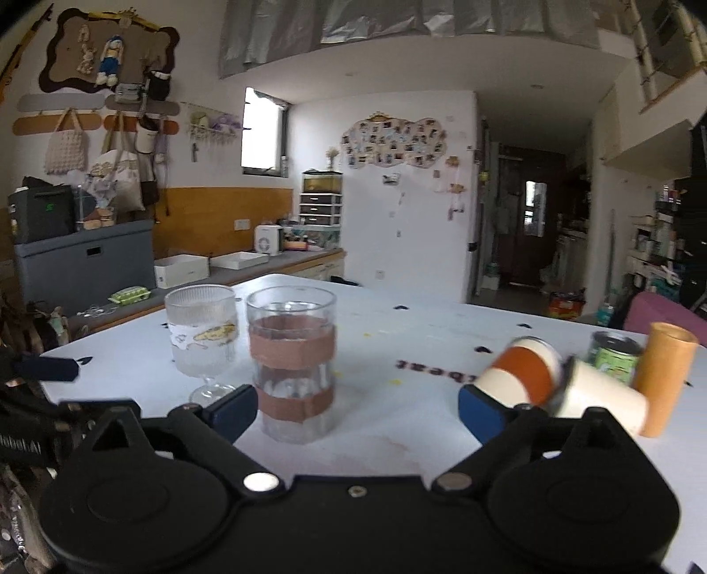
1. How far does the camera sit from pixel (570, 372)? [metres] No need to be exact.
Somewhere near 0.3 m.
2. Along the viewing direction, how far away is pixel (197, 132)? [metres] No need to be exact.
Its depth is about 1.8 m.
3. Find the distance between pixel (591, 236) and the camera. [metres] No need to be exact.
Depth: 2.0 m.
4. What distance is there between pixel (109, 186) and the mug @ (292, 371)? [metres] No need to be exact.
1.5 m or so.
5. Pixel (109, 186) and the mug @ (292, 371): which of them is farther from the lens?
Pixel (109, 186) is deeper.
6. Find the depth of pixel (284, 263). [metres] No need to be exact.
2.1 m or so.
